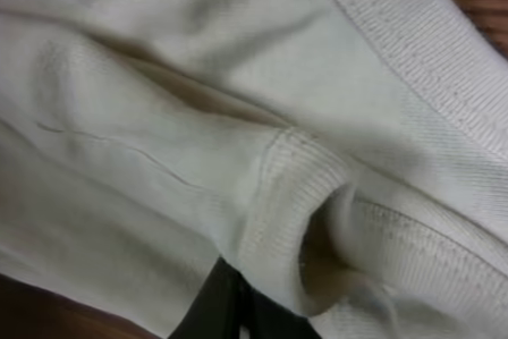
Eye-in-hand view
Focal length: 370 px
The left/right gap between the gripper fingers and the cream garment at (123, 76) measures 0.033 metres left.
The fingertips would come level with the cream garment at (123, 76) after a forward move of 0.019 metres.
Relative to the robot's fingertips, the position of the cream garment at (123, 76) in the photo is higher.
